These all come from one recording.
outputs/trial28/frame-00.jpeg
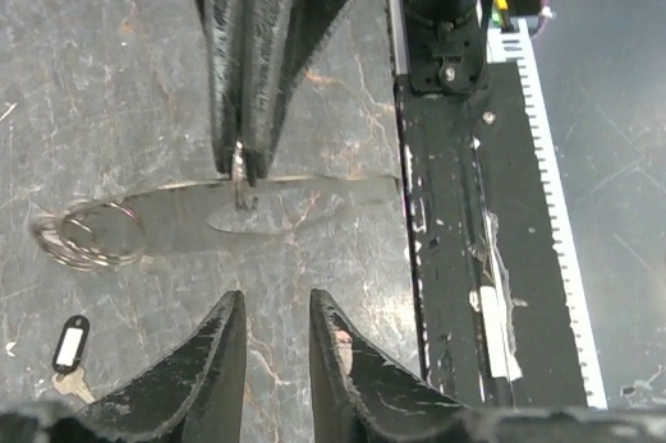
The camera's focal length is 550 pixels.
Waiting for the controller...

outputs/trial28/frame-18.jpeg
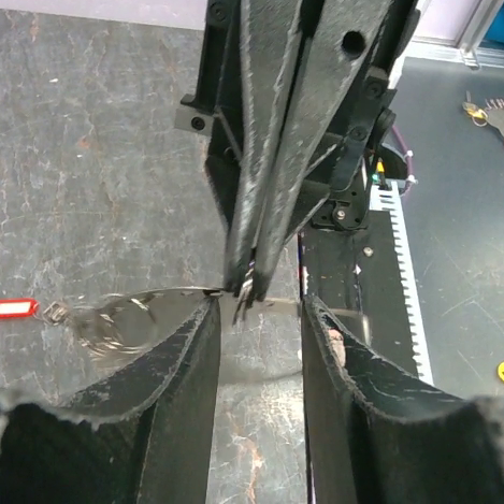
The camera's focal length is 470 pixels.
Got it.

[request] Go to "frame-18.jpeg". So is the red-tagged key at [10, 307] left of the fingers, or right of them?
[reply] left
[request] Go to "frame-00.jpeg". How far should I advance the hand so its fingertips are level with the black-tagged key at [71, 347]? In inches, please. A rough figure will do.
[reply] 5
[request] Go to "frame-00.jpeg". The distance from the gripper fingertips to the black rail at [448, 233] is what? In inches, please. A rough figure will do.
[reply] 13
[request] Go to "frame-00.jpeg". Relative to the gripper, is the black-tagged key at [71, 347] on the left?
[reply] Yep.
